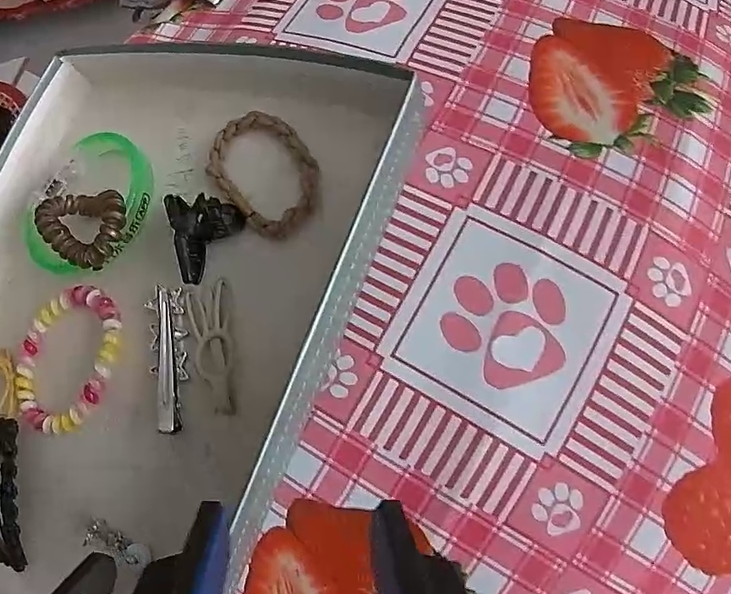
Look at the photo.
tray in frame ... 1.
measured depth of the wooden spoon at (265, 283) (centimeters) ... Not in the image.
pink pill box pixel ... Not in view.
